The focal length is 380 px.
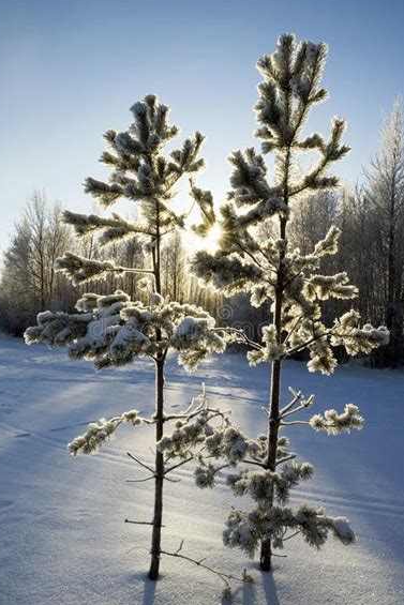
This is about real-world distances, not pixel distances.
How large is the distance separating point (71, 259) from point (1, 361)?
1531cm

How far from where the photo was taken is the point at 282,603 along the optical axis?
326 centimetres

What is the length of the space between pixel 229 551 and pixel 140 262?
3083 cm

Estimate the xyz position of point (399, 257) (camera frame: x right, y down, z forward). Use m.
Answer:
(8.59, -1.94, 17.24)

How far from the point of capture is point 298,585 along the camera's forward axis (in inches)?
138

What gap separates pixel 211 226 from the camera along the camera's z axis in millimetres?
3278

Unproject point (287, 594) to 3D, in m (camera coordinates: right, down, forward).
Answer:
(0.78, 2.66, 3.38)

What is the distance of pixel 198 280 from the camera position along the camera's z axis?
3225mm

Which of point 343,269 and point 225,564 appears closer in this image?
point 225,564

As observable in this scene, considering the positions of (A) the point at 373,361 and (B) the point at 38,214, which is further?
(B) the point at 38,214

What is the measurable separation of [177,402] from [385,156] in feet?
48.5

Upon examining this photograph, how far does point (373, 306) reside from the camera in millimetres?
17863

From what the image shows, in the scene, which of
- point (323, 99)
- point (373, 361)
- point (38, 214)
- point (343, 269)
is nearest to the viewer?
point (323, 99)

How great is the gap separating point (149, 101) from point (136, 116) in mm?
260

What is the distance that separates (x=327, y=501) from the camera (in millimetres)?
5252

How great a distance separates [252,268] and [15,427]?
6.86 m

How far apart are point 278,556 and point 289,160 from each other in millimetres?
3739

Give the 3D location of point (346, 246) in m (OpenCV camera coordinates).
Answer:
(7.22, -2.77, 19.66)

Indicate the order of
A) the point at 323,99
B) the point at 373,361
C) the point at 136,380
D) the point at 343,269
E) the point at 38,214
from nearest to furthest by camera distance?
the point at 323,99 → the point at 136,380 → the point at 373,361 → the point at 343,269 → the point at 38,214

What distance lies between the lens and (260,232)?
19.1 m

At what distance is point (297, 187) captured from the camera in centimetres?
346

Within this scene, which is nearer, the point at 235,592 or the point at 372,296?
the point at 235,592

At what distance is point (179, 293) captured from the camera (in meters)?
32.8
